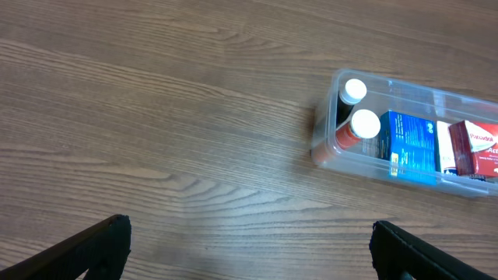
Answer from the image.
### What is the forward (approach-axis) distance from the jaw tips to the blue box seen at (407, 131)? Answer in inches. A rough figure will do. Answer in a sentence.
Depth-wise, along the approach, the blue box seen at (407, 131) lies in front of the fingers by 12 in.

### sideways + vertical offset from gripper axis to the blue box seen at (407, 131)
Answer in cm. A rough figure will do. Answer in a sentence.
To center the blue box seen at (407, 131) on the tool axis, the gripper moves 26 cm to the right and 10 cm down.

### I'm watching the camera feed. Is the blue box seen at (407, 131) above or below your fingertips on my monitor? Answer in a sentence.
In the shot, the blue box seen at (407, 131) is above the fingertips.

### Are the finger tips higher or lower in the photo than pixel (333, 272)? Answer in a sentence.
The finger tips are higher in the photo.

